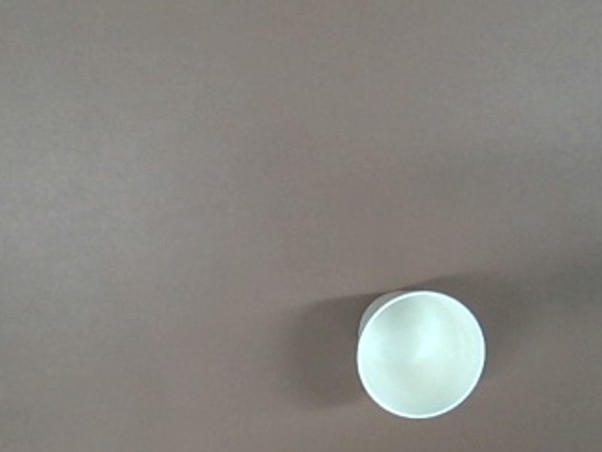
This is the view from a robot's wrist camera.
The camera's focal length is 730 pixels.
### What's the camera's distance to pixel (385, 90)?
50.6 cm

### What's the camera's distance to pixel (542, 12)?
50.7 cm

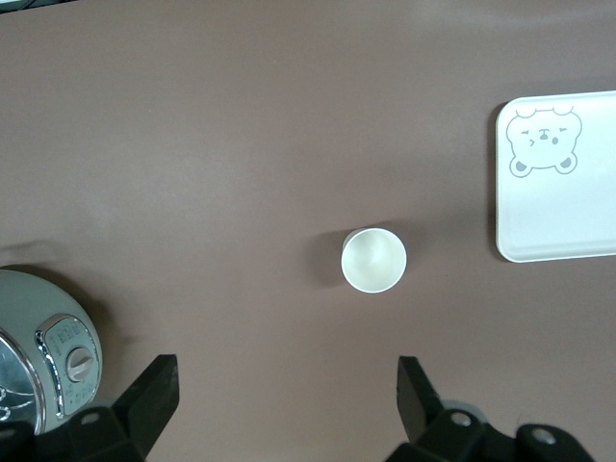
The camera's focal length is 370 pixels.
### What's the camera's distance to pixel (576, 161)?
50.7 cm

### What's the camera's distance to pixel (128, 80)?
48.5 cm

